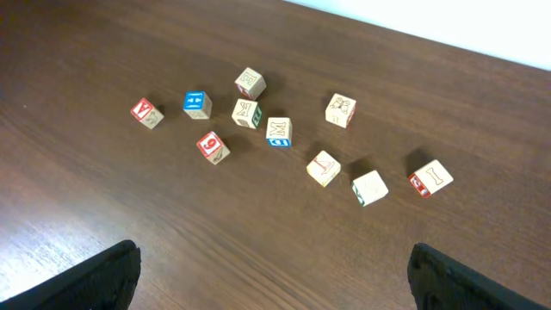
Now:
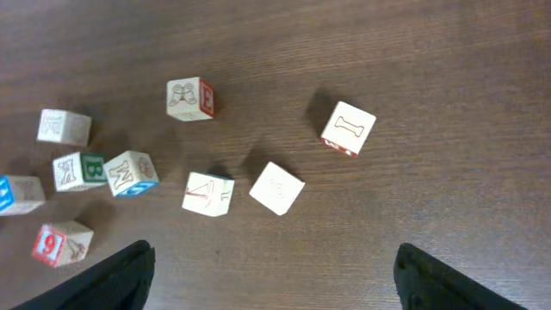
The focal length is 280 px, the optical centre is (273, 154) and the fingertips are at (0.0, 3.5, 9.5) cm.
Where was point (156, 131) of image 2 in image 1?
[304, 116]
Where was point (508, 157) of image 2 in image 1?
[524, 251]
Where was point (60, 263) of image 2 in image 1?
[209, 159]
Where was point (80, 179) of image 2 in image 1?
[250, 117]
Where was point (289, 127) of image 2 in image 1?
[390, 159]
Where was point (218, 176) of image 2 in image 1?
[337, 162]
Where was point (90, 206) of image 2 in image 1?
[236, 136]
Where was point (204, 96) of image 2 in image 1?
[350, 113]
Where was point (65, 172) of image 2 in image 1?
[243, 109]
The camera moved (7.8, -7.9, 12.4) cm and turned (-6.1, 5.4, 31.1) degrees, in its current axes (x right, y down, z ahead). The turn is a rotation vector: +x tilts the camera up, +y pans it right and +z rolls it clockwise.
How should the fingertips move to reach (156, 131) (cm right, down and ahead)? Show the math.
In image 1: (304, 116)
Lens distortion: small
Without the rotation = (304, 116) rotated by (6.1, -5.4, -31.1) degrees = (247, 83)
Shift in x = 247 - 156 = 91 px
Pixels from centre = 247 - 273 = -26 px
Depth = (focal length × move right - pixels from centre × move ahead) / shift = (280 × 7.8 - (-26) × 12.4) / 91 = (2184 - (-322.4)) / 91 = 2506.4 / 91 = 27.5 cm
Right of the camera = (x - centre x) × depth / focal length = (156 - 273) × 27.5 / 280 = -11.5 cm
Down from the camera = (y - centre y) × depth / focal length = (131 - 154) × 27.5 / 280 = -2.3 cm
Offset = (right, down, depth) - fingertips = (-11.5, -2.3, 27.5) - (0.0, 3.5, 9.5) = (-11.5, -5.8, 18.0) cm
Between the fingers? no
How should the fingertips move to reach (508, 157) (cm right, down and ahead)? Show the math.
In image 1: (524, 251)
Lens distortion: small
Without the rotation = (524, 251) rotated by (6.1, -5.4, -31.1) degrees = (485, 90)
Shift in y = 90 - 157 = -67 px
Pixels from centre = 90 - 154 = -64 px
Depth = (focal length × move down - pixels from centre × move ahead) / shift = (280 × (-7.9) - (-64) × 12.4) / (-67) = (-2212 - (-793.6)) / (-67) = -1418.4 / (-67) = 21.2 cm
Right of the camera ≈ 18.0 cm
Down from the camera ≈ 0.2 cm
Offset = (right, down, depth) - fingertips = (18.0, 0.2, 21.2) - (0.0, 3.5, 9.5) = (18.0, -3.3, 11.7) cm
Between the fingers? no
